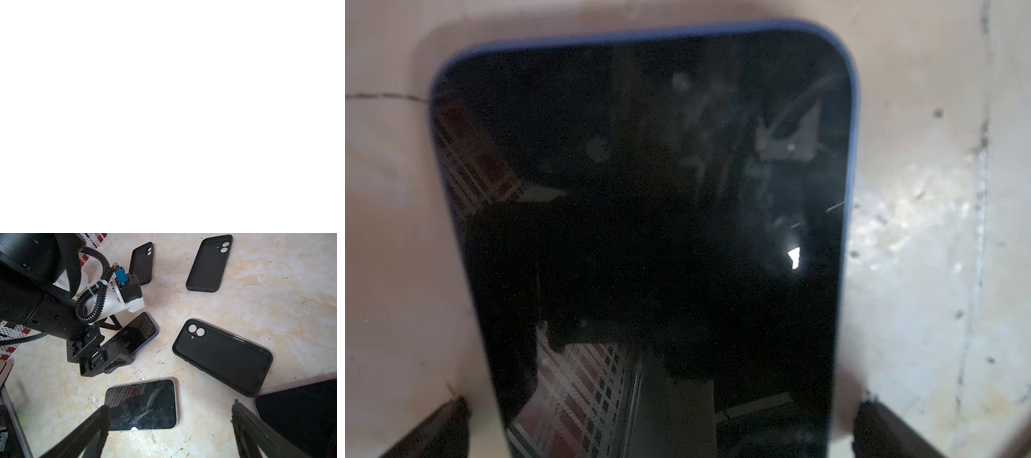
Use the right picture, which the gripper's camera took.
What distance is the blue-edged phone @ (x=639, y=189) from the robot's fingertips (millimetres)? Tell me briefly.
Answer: The distance separating the blue-edged phone @ (x=639, y=189) from the fingertips is 56 mm.
